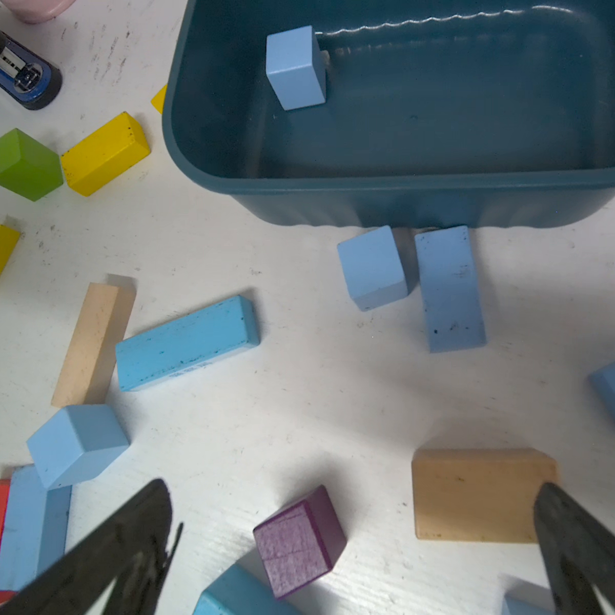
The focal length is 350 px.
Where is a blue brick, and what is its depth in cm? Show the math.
Pixel: (183, 344)
Edge pixels: (118, 370), (255, 317)
Span in pixels = sqrt((255 - 118)**2 + (370 - 317)**2) = 147 px
Physical span ~ 8.9 cm
Depth = focal length * physical span / span in pixels = 350 * 8.9 / 147 = 21.2 cm
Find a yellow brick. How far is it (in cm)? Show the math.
Pixel: (115, 148)
Edge pixels: (66, 181), (141, 129)
Span in pixels = sqrt((141 - 66)**2 + (181 - 129)**2) = 91 px
Physical span ~ 6.4 cm
Depth = focal length * physical span / span in pixels = 350 * 6.4 / 91 = 24.6 cm
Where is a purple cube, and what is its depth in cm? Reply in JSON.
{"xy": [299, 539], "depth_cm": 15.4}
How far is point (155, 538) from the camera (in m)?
0.087
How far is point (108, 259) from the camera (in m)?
0.246
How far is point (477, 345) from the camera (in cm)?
17.5
